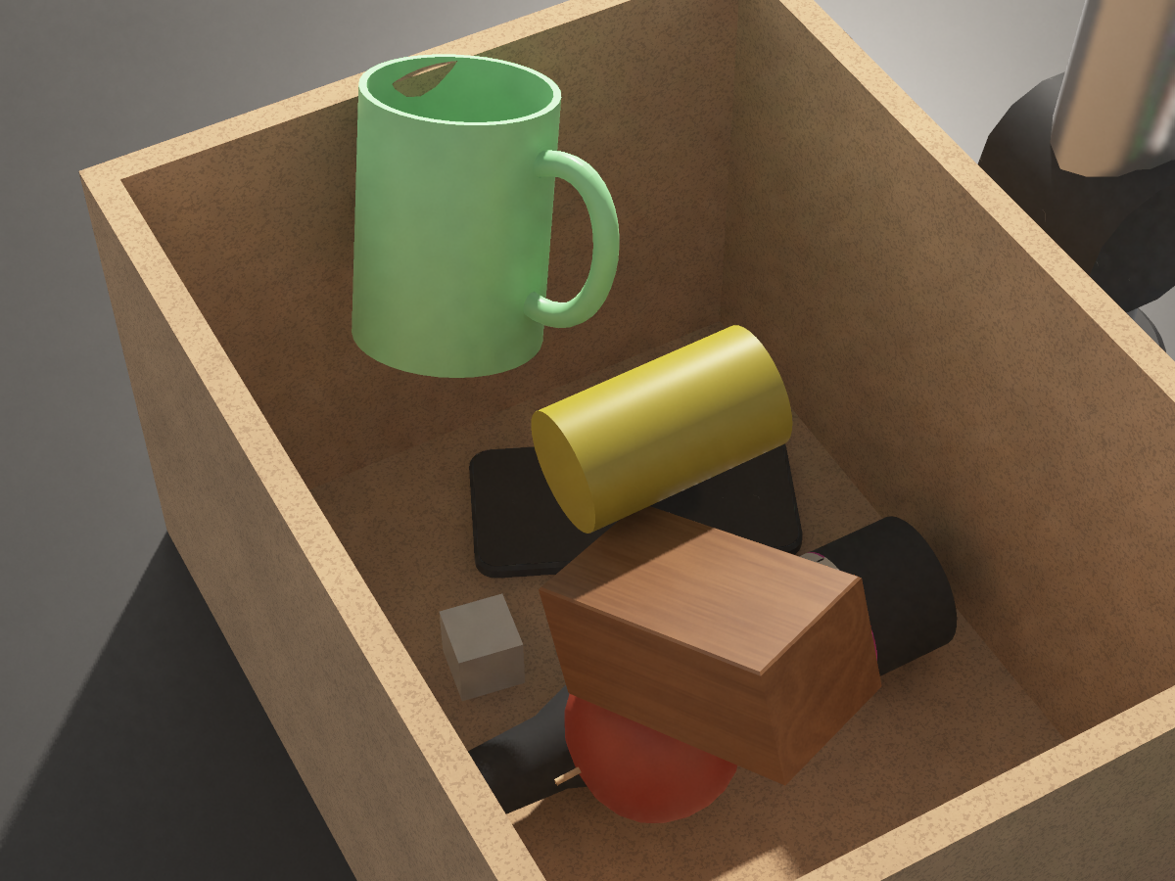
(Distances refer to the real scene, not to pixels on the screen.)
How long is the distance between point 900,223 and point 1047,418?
0.10m

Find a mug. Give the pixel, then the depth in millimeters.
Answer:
(465,218), 814 millimeters

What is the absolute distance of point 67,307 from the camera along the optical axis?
1.08 m

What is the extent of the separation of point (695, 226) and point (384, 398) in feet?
0.55

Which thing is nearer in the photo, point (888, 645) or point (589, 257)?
point (888, 645)

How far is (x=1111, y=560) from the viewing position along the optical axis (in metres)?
0.82

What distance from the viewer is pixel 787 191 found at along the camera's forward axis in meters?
0.94

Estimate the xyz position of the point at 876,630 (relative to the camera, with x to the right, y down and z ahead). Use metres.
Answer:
(0.119, 0.078, 0.885)

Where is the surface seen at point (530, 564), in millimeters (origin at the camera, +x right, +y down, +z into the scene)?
(-25, 55, 958)

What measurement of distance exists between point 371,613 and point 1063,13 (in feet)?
2.32

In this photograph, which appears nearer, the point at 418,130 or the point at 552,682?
the point at 418,130

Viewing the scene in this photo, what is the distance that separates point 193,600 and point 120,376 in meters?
0.14

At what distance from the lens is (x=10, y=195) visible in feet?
3.72

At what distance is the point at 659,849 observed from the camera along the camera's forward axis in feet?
2.87

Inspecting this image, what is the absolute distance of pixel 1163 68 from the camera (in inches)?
33.69

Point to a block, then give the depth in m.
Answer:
(714,640), 0.718 m

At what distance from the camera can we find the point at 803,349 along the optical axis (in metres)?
0.99

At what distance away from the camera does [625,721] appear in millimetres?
786

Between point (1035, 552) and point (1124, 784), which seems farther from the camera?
point (1035, 552)
